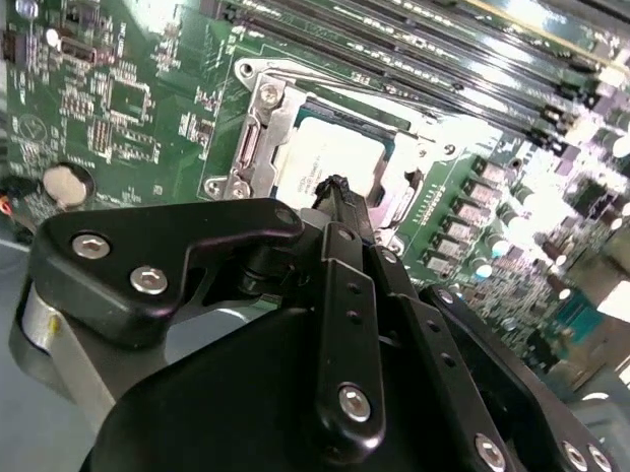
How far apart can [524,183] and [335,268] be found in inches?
5.27

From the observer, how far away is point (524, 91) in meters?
0.166

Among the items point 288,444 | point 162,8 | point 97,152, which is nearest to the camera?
point 288,444

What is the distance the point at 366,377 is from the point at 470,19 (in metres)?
0.145

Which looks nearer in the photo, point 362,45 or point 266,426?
point 266,426

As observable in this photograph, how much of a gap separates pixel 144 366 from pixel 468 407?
2.36 inches

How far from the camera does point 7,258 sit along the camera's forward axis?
0.644ft

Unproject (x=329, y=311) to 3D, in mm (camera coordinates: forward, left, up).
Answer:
(83, -3, -15)

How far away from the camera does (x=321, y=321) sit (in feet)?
0.265

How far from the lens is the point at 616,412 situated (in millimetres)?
190

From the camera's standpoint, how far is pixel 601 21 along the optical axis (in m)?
0.152

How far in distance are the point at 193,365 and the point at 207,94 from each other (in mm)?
136

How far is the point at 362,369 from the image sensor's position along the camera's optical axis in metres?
0.072

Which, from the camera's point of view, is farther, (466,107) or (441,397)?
(466,107)

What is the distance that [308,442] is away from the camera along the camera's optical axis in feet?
0.208

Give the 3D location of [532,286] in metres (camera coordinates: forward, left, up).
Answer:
(0.218, -0.118, -0.028)

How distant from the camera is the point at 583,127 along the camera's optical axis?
158 mm

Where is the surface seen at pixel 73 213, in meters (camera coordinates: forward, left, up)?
(0.078, 0.047, 0.004)

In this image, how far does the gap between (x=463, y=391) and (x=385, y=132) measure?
12.1cm

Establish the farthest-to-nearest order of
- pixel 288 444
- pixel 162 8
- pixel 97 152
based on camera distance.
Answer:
pixel 97 152
pixel 162 8
pixel 288 444

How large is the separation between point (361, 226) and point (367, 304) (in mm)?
54

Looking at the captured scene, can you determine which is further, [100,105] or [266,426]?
[100,105]

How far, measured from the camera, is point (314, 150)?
6.89 inches
